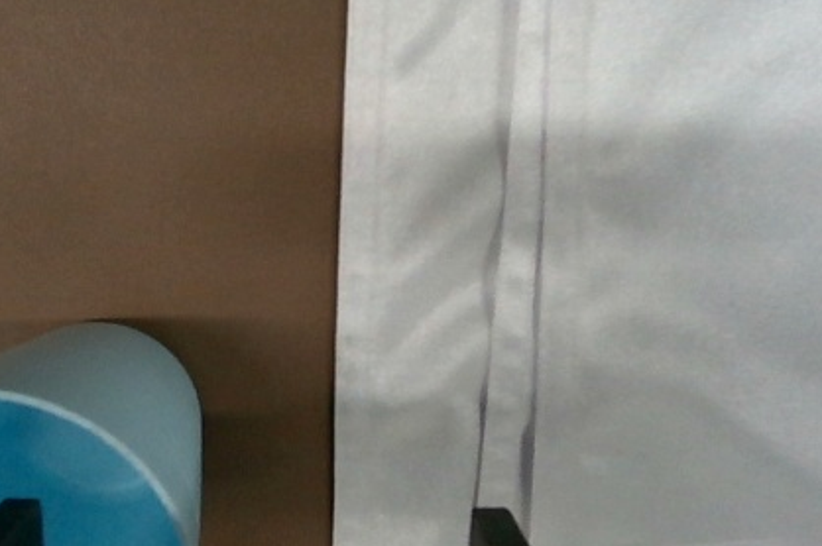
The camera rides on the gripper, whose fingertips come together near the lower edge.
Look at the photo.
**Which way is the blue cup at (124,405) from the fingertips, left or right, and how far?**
That's 0.027 metres to the left.

